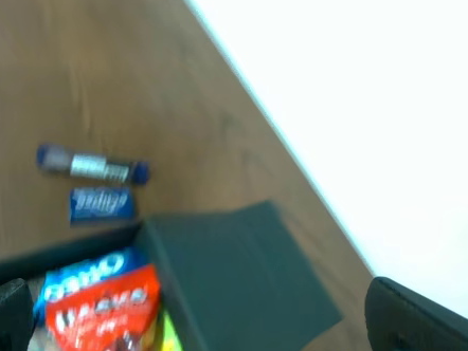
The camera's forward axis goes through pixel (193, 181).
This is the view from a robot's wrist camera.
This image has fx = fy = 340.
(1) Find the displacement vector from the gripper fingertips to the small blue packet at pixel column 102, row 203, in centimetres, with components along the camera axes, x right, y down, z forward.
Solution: [-11.4, -0.6, 33.5]
